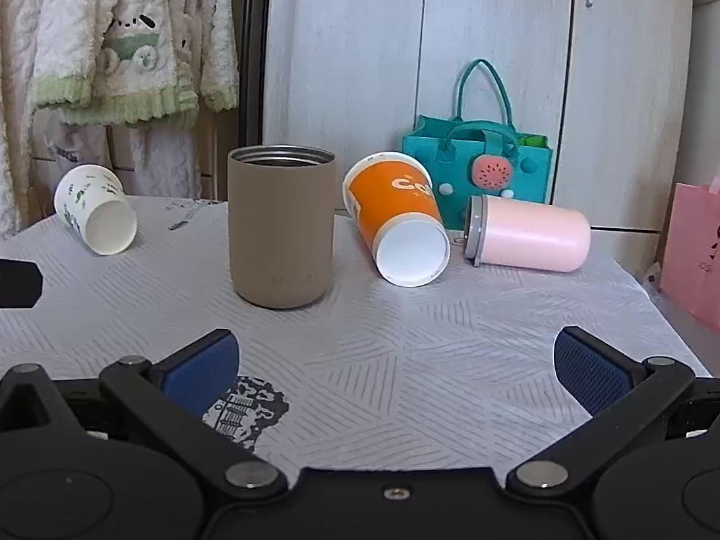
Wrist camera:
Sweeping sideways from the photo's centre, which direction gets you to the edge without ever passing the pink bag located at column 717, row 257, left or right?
left
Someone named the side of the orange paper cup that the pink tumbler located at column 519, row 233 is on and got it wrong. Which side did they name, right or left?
left
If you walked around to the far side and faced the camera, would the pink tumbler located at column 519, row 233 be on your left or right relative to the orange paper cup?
left
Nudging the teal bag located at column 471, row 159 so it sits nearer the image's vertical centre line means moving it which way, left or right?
left
